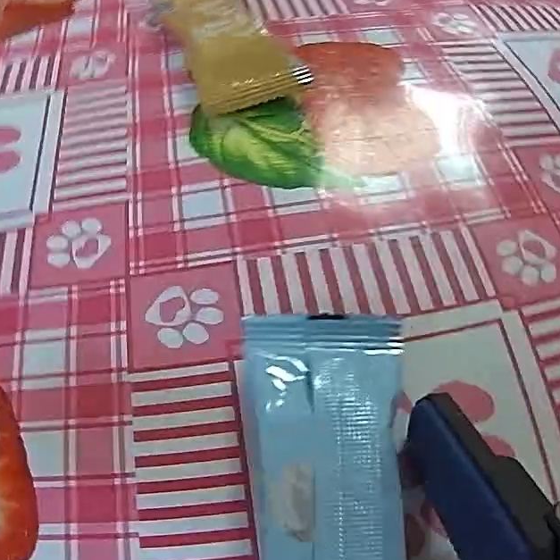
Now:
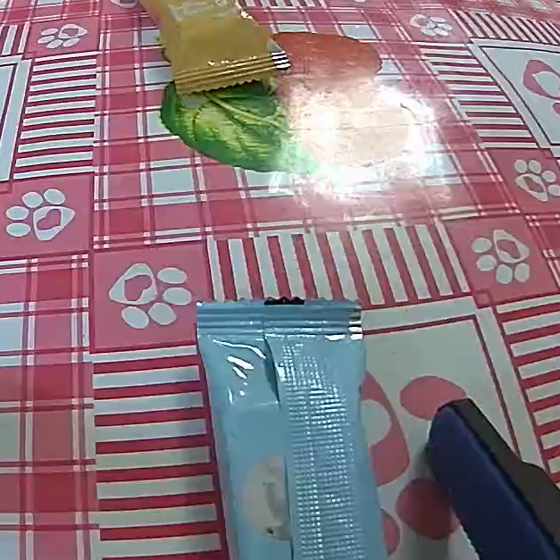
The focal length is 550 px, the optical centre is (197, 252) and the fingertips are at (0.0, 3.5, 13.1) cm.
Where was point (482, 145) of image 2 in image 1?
[507, 143]
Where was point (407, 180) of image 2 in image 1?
[432, 186]
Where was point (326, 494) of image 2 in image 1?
[350, 501]
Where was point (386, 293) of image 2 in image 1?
[411, 302]
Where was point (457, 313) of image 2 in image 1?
[482, 318]
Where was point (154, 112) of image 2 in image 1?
[184, 136]
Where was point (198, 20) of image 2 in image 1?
[221, 40]
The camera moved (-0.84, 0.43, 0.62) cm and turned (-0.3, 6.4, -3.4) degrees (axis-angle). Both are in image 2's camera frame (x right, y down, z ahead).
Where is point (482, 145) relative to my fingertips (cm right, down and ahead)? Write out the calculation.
Match in image 1: (507, 143)
Lens distortion: too large to triangulate
Estimated depth ~ 16.2 cm
Right of the camera ~ 9.4 cm
Down from the camera ~ -3.6 cm
From the fingertips = (right, down, depth) - fingertips = (9.4, -3.6, 16.2) - (0.0, 3.5, 13.1) = (9.4, -7.1, 3.1) cm
Between the fingers? no
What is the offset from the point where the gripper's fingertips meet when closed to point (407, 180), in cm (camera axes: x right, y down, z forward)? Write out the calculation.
Match in image 1: (432, 186)
Lens distortion: too large to triangulate
Estimated depth ~ 15.2 cm
Right of the camera ~ 6.2 cm
Down from the camera ~ -2.1 cm
From the fingertips = (right, down, depth) - fingertips = (6.2, -2.1, 15.2) - (0.0, 3.5, 13.1) = (6.2, -5.6, 2.1) cm
Between the fingers? no
